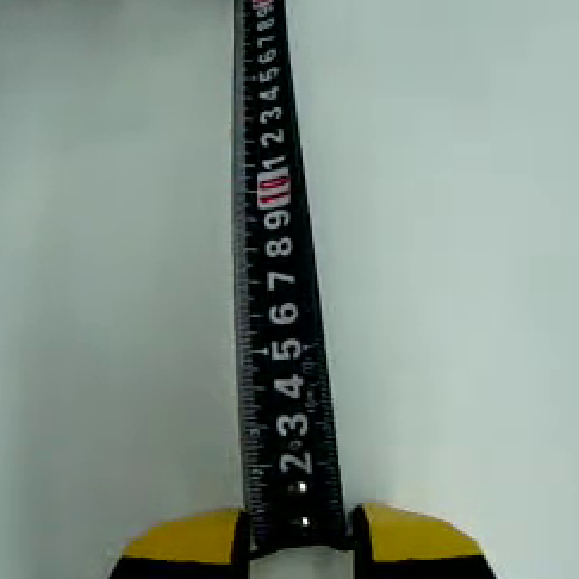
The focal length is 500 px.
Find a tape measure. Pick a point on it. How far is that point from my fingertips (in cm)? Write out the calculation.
Where the fingertips would meet: at (324, 503), depth ~ 12.5 cm
Tape measure: at (291, 480), depth ~ 11.5 cm
Forward = object depth - fingertip depth = 11.5 - 12.5 = -1.0 cm
Right of the fingertips ~ -0.8 cm
Down from the fingertips ~ -1.1 cm
Straight-line distance = sqrt(forward**2 + right**2 + down**2) = sqrt((-1.0)**2 + (-0.8)**2 + (-1.1)**2) = 1.7 cm
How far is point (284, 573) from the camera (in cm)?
12.0
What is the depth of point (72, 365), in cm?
14.5
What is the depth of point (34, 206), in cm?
16.9
